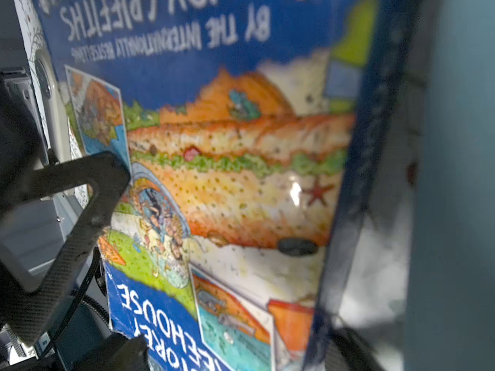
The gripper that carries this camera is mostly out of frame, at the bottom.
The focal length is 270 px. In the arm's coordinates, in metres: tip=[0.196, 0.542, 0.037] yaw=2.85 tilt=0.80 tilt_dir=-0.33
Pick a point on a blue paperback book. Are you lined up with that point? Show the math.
Blue paperback book: at (222, 174)
Where the gripper would land if lowered vertically: (236, 351)
Error right in the image ≈ -0.004 m
Error up in the image ≈ 0.061 m
Image right, in the arm's axes = (cos(yaw), sin(yaw)) = (cos(2.85), sin(2.85)) = (-0.958, 0.287)
Image up, in the arm's axes = (-sin(yaw), cos(yaw)) = (-0.287, -0.958)
Move = error right * image right + error up * image up = -0.004 * (-0.958, 0.287) + 0.061 * (-0.287, -0.958) = (-0.014, -0.060) m
Target = tip + move = (0.196, 0.542) + (-0.014, -0.060) = (0.182, 0.482) m
Length of the move = sqrt((-0.014)^2 + (-0.060)^2) = 0.062 m
Lined up (within 0.02 m)? 0.062 >= 0.02, so no
